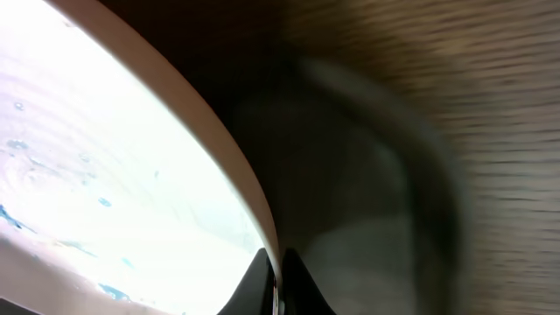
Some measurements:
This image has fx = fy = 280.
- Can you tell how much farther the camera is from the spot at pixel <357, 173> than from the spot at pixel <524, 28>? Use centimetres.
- ~2.9 cm
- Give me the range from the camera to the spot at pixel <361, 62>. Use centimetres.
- ~7.4 cm
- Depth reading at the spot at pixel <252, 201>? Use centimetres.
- ~7.5 cm
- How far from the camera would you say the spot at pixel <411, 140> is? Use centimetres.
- ~8.1 cm
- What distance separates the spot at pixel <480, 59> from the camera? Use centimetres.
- ~6.7 cm
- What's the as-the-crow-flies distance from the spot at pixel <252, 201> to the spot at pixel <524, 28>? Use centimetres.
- ~7.4 cm
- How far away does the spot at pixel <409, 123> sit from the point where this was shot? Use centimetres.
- ~7.9 cm
